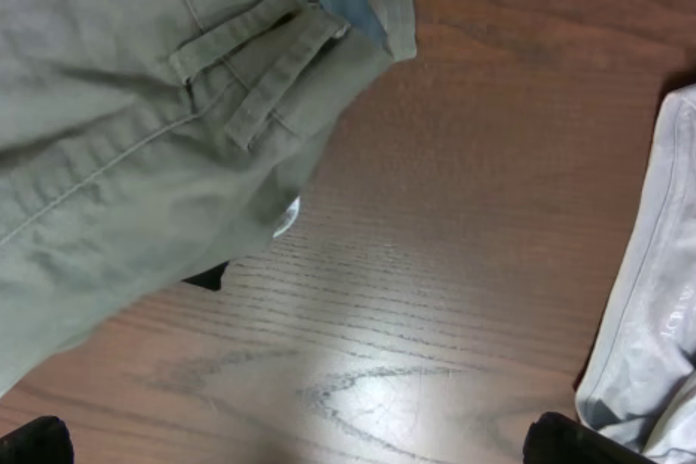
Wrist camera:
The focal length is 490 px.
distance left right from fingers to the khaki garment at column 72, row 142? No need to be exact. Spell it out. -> seventy-four millimetres left
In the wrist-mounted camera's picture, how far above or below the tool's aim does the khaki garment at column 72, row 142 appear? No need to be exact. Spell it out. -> forty millimetres up
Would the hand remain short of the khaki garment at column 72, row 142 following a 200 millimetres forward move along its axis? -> no
